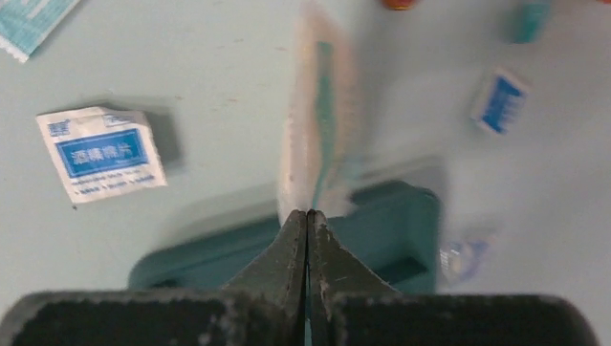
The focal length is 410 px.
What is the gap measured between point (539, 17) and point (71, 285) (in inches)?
13.77

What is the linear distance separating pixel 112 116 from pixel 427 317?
204 mm

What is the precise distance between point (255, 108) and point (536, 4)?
21.3cm

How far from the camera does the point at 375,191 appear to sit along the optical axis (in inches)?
11.42

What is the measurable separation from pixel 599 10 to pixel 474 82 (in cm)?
13.5

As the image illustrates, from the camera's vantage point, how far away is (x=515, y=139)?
1.124 feet

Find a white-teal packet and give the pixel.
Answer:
[320,120]

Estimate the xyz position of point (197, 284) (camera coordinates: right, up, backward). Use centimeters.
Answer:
(-6.9, -7.1, -26.3)

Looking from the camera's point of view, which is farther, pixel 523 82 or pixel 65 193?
pixel 523 82

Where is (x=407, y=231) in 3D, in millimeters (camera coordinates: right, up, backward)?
(81, -47, -327)

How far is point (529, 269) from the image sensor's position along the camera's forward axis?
42.5 centimetres

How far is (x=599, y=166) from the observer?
411 millimetres

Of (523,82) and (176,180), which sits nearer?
(176,180)

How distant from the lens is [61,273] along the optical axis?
22.8 centimetres

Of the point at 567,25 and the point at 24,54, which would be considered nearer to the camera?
the point at 24,54

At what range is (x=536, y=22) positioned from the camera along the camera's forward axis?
11.37 inches

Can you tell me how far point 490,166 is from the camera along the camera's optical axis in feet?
1.12

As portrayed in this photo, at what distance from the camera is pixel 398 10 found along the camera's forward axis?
24.8cm
